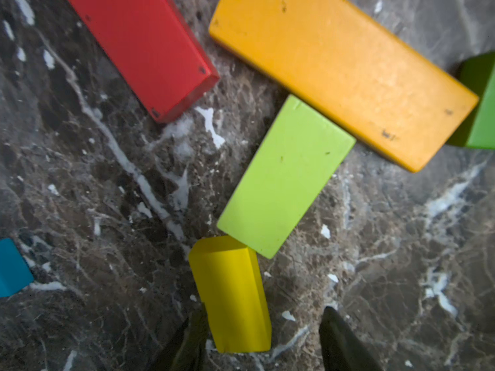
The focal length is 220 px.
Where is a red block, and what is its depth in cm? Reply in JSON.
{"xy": [141, 30], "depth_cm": 7.8}
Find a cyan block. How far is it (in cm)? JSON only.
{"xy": [2, 277], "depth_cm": 12.4}
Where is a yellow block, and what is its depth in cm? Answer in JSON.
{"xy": [321, 47], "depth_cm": 7.4}
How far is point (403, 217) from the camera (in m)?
0.104
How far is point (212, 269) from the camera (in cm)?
10.6
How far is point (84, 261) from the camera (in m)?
0.132
